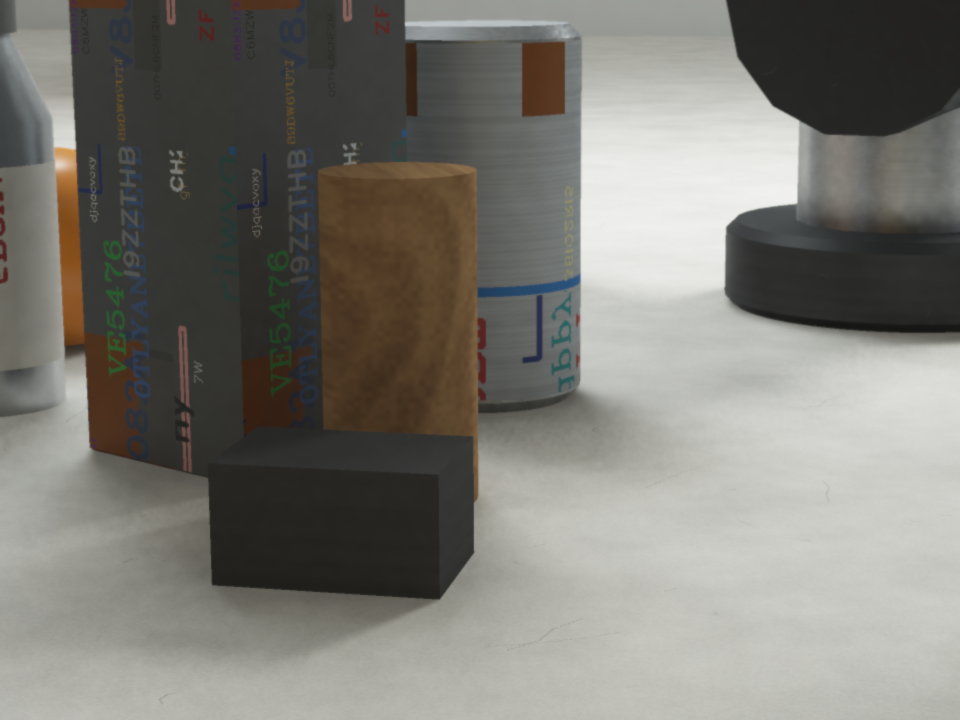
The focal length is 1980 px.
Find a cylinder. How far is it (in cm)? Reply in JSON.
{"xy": [399, 298], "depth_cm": 50.4}
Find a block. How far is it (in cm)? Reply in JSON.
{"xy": [342, 512], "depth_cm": 45.0}
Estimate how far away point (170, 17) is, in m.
0.534
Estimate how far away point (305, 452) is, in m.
0.464
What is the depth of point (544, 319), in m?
0.629
